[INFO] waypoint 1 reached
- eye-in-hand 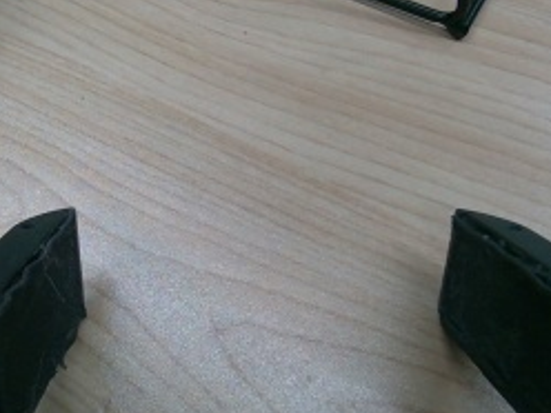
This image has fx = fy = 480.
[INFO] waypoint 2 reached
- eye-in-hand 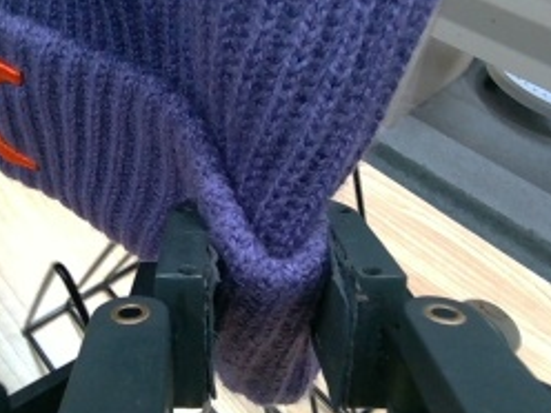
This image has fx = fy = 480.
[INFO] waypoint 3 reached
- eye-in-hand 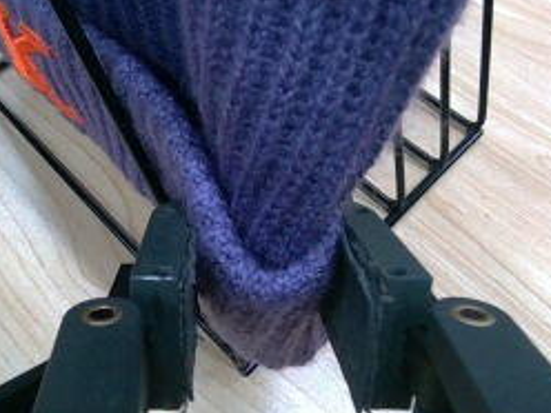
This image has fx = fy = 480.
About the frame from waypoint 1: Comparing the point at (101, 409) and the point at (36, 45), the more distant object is the point at (36, 45).
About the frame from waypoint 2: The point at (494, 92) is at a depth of 1827 mm.
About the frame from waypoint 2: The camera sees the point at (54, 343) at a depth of 312 mm.
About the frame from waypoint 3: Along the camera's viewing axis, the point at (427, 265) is 207 mm out.
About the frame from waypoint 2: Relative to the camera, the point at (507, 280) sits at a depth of 428 mm.
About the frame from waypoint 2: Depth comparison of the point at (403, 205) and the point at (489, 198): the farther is the point at (489, 198).
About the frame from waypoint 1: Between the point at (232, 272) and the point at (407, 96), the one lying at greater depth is the point at (407, 96).
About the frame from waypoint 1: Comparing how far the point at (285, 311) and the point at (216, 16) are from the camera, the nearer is the point at (285, 311).
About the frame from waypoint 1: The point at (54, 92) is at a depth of 127 mm.
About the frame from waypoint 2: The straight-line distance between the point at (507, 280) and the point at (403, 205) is 106 mm.
